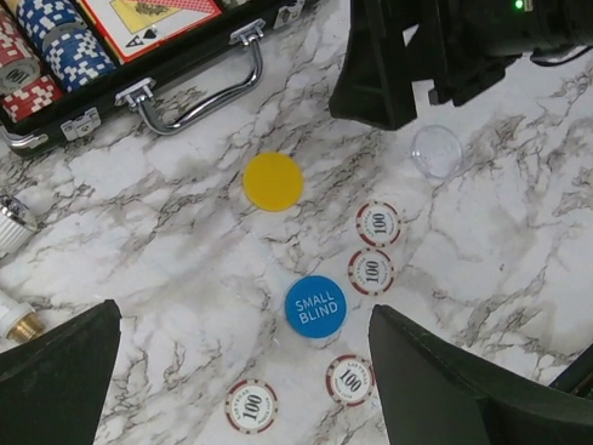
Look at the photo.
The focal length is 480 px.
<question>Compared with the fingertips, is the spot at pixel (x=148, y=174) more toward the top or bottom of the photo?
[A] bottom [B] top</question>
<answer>[B]</answer>
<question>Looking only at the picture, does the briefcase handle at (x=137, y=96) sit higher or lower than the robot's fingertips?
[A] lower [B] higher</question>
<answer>[B]</answer>
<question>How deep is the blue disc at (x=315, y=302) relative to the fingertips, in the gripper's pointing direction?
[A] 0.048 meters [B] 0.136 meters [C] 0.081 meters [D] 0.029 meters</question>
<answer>[B]</answer>
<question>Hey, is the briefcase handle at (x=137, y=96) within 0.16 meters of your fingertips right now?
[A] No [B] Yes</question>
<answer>[A]</answer>
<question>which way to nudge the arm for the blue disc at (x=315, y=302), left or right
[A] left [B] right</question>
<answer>[B]</answer>
